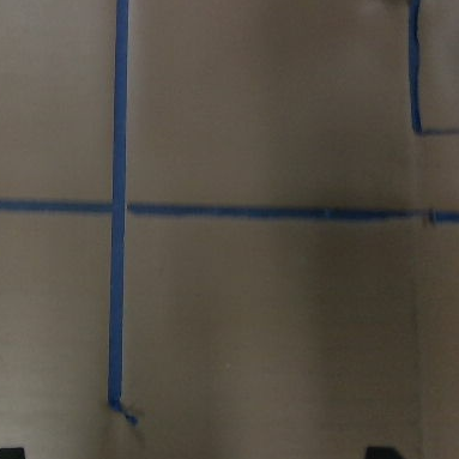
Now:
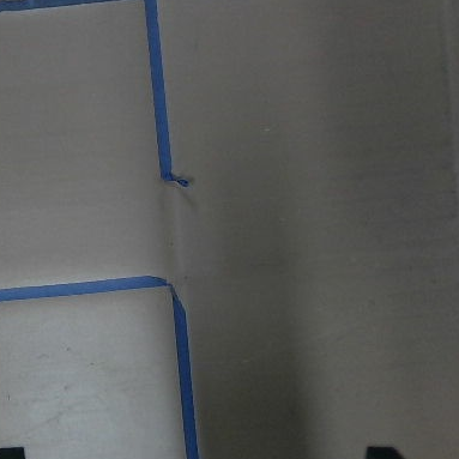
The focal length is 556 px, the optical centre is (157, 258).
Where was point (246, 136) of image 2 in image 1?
[205, 370]
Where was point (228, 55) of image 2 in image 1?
[193, 282]
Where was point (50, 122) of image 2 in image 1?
out of view
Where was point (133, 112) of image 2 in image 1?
[86, 332]
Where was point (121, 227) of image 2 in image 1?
out of view
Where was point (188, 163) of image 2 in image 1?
[140, 394]
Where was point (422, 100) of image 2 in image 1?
[390, 350]
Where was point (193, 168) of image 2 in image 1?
[144, 400]
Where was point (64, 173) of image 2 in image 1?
[0, 392]
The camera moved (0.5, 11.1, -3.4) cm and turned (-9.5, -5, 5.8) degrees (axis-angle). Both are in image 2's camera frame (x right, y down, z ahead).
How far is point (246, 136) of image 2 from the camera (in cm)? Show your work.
In image 1: (205, 370)
Lens distortion: small
Without the rotation = (205, 370) rotated by (9.5, 5, -5.8) degrees = (259, 269)
Parallax in y = 269 - 136 = 133 px
Pixels from centre = 269 - 258 = 11 px
Depth = (focal length × move down - pixels from centre × move ahead) / parallax = (556 × 11.1 - 11 × (-3.4)) / 133 = (6171.6 - (-37.4)) / 133 = 6209 / 133 = 46.7 cm
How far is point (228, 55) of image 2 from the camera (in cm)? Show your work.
In image 1: (193, 282)
Lens distortion: small
Without the rotation = (193, 282) rotated by (9.5, 5, -5.8) degrees = (240, 183)
Parallax in y = 183 - 55 = 128 px
Pixels from centre = 183 - 258 = -75 px
Depth = (focal length × move down - pixels from centre × move ahead) / parallax = (556 × 11.1 - (-75) × (-3.4)) / 128 = (6171.6 - 255) / 128 = 5916.6 / 128 = 46.2 cm
